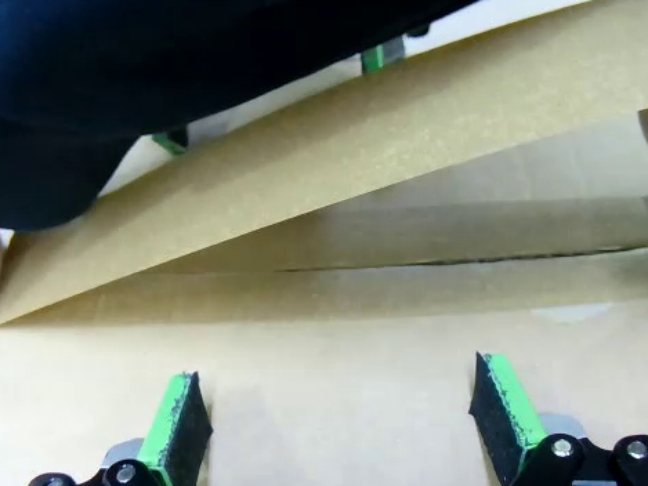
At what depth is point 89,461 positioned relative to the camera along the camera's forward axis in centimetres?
13.8

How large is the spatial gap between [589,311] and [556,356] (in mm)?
19

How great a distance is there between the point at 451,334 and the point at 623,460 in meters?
0.07

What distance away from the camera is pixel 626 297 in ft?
0.46

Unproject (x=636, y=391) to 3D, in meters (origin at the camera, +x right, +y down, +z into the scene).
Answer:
(0.092, 0.042, 0.124)

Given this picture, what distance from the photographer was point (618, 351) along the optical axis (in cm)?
13.2

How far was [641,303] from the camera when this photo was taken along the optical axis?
0.14 meters

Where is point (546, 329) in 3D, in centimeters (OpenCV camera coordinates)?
(6.8, 2.6, 14.2)

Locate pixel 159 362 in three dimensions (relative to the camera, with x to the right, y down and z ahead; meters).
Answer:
(-0.054, 0.039, 0.158)

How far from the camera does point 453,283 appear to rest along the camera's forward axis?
0.16 m

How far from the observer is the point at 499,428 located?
109 mm

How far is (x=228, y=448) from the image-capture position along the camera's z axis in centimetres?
13.6

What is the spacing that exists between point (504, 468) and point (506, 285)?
6.7 centimetres

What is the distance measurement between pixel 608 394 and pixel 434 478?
0.186 ft

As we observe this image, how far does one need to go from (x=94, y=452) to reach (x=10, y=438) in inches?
1.58

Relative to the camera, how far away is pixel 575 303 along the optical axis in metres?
0.14

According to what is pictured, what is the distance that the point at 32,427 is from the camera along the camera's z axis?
0.488 feet
